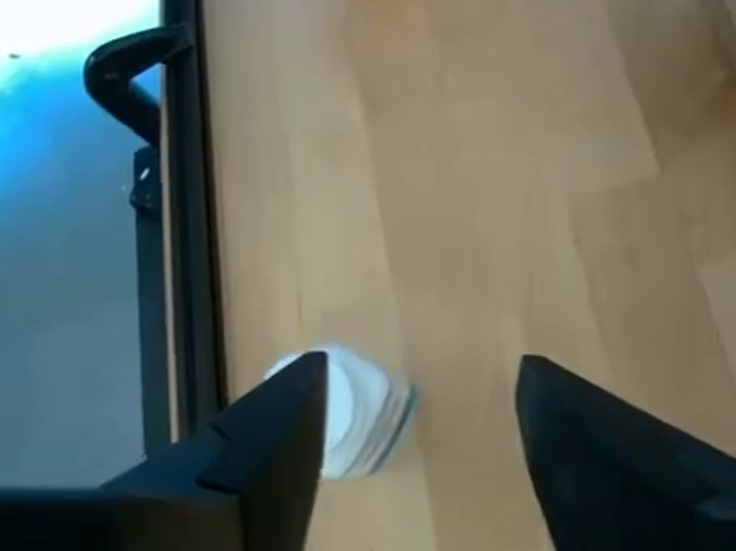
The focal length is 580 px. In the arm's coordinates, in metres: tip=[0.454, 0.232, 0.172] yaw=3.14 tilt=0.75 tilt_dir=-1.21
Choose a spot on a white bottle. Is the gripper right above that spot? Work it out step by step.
White bottle: at (373, 398)
Where the gripper would land: (515, 441)
Error right in the image ≈ -0.046 m
Error up in the image ≈ 0.014 m
Image right, in the arm's axes = (cos(yaw), sin(yaw)) = (cos(3.14), sin(3.14)) = (-1.000, 0.002)
Image up, in the arm's axes = (-sin(yaw), cos(yaw)) = (-0.002, -1.000)
Move = error right * image right + error up * image up = -0.046 * (-1.000, 0.002) + 0.014 * (-0.002, -1.000) = (0.046, -0.014) m
Target = tip + move = (0.454, 0.232) + (0.046, -0.014) = (0.500, 0.218) m
Distance to move = sqrt(0.046^2 + (-0.014)^2) = 0.048 m
Lined up (within 0.02 m)? 0.048 >= 0.02, so no
